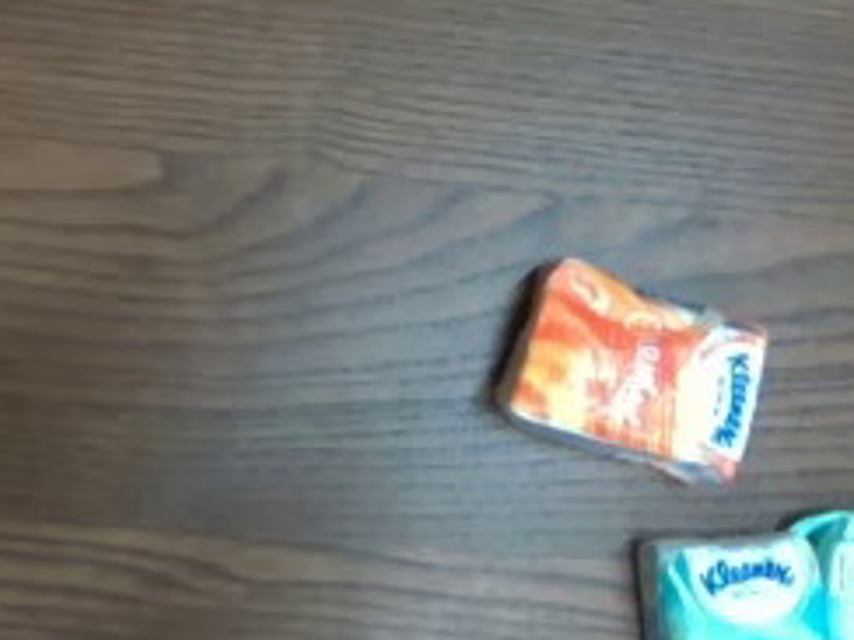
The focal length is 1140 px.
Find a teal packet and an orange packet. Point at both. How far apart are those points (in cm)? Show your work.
Teal packet: at (729, 592), depth ~ 34.5 cm
Orange packet: at (635, 375), depth ~ 34.7 cm
Offset across the image ~ 7.2 cm
Depth offset = 34.7 - 34.5 = 0.2 cm
Straight-line distance = sqrt(offset across the image**2 + depth offset**2) = sqrt(7.2**2 + 0.2**2) = 7.2 cm
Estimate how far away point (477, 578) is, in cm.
37.0
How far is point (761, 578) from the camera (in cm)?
34.6
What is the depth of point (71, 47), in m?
0.377
